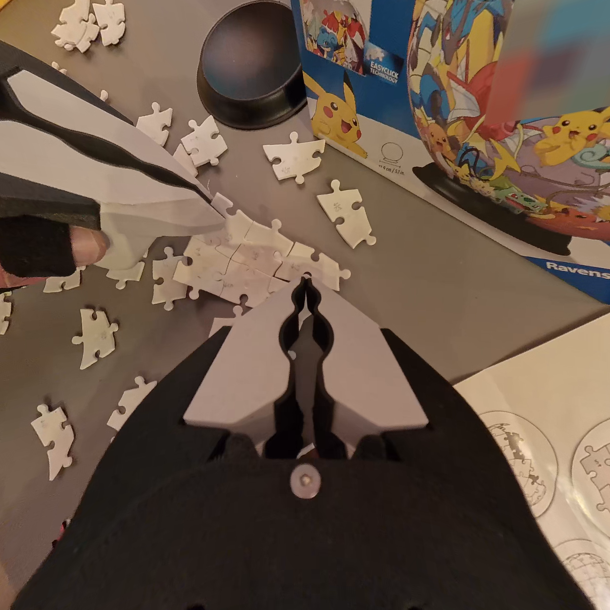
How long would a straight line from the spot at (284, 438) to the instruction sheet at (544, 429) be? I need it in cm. Approximately 13.6 cm.
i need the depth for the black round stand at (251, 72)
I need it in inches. Depth: 6.5 in.
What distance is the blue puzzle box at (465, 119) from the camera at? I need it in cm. Maybe 9.6 cm.
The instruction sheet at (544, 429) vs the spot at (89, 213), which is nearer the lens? The spot at (89, 213), I think.
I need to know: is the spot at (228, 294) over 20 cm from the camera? nope
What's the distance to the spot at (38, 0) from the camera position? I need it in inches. Somewhere near 8.6 in.
